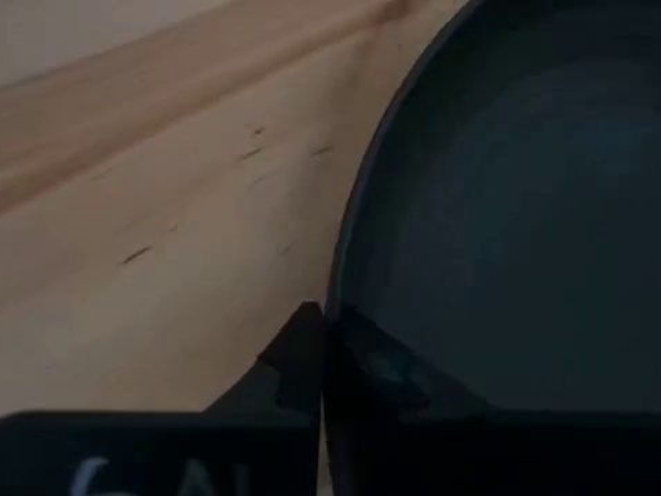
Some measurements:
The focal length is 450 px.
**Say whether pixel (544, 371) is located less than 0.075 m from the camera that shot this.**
No

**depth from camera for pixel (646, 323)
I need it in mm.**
Maybe 155 mm.

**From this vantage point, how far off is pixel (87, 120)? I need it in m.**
I'd estimate 0.104 m.

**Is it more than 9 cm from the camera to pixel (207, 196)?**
Yes

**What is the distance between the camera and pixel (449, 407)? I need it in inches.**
I'd say 2.4 in.

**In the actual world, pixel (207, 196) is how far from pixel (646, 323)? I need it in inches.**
I'd say 5.8 in.

